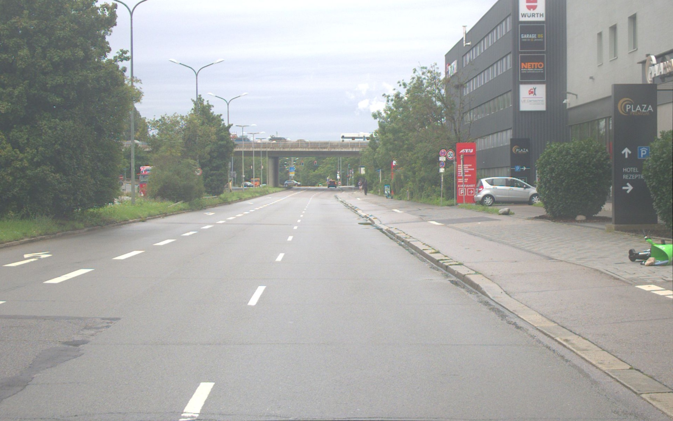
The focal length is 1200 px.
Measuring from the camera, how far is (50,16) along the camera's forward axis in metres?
33.9

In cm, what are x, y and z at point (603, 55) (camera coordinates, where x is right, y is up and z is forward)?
(1239, 688, 5536)

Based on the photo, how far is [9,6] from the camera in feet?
108

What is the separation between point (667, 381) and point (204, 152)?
68.0 metres

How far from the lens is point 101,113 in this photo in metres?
38.2

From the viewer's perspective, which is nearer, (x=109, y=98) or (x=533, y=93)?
(x=109, y=98)

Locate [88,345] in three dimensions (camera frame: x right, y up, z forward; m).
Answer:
(-2.32, -1.30, 11.36)

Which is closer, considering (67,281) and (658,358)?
(658,358)

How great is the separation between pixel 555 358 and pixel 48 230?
22.8m

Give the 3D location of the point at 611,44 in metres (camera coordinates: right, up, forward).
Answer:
(12.54, 7.27, 54.29)

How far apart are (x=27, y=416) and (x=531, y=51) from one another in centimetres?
6302

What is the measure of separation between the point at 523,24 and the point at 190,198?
21299 millimetres

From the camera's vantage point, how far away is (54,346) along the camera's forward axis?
440 inches

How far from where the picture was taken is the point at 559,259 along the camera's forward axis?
817 inches

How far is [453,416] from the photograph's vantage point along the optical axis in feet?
26.0

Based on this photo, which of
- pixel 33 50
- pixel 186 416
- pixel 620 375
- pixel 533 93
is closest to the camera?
pixel 186 416

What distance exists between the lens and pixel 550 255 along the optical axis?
72.6ft

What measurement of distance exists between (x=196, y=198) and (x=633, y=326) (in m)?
56.6

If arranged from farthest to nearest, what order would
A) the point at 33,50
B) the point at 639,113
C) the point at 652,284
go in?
the point at 33,50
the point at 639,113
the point at 652,284

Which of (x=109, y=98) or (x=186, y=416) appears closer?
(x=186, y=416)

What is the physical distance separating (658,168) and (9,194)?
1762 centimetres

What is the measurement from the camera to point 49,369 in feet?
31.8

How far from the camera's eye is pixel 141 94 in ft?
132
